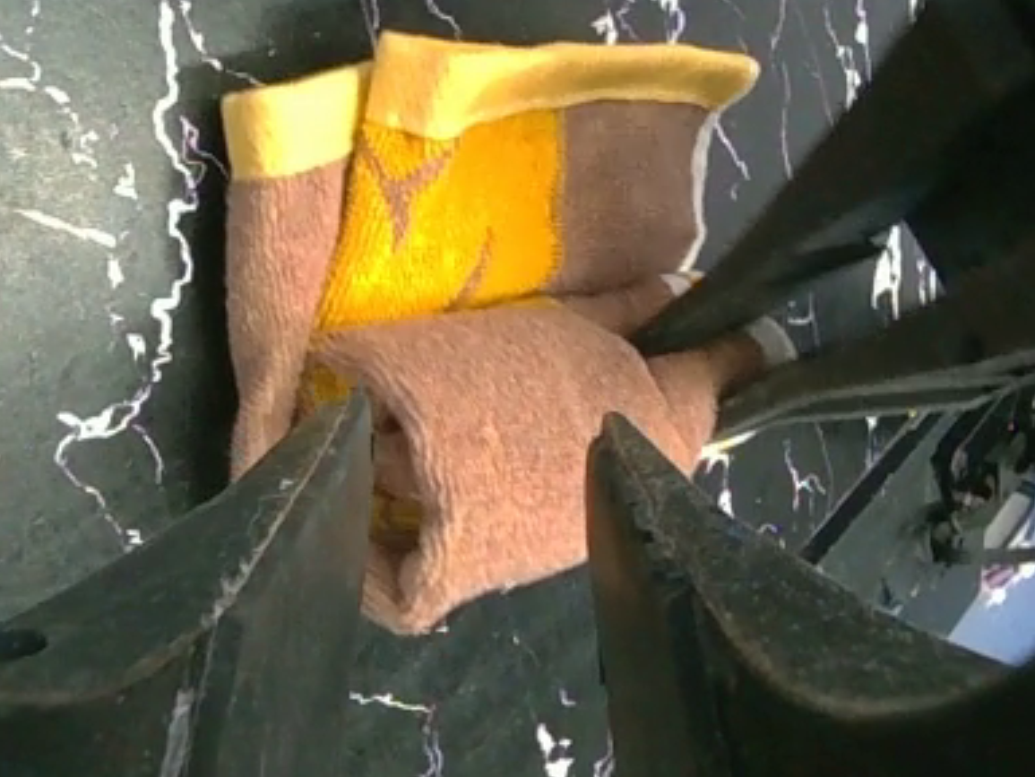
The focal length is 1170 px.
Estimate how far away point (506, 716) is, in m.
0.315
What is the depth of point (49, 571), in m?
0.207
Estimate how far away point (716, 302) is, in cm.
25.4
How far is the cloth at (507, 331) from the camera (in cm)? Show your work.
True size ≈ 10.4 cm
Edge pixels: (497, 48), (517, 585)
Apparent size = √((517 - 497)² + (585 - 48)²) = 537 px
Depth = focal length × true size / apparent size = 1170 × 10.4 / 537 = 22.7 cm
